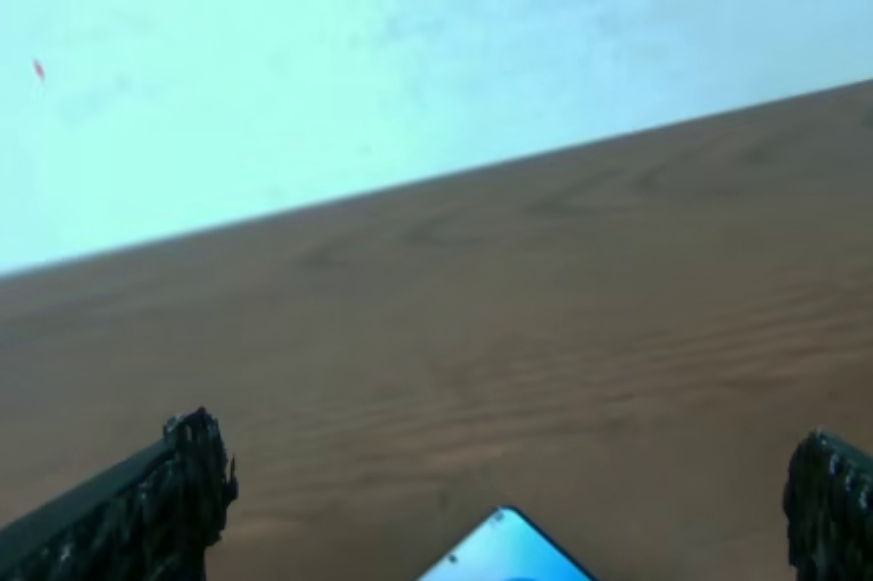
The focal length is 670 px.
How far must you still advance to be level with the phone? Report lengths in centimetres.
Answer:
12.6
In the wrist camera, up or down from the end effector centerline, how far is the phone? Report lengths in centimetres. Use signs: + is up.
Answer:
-18.4
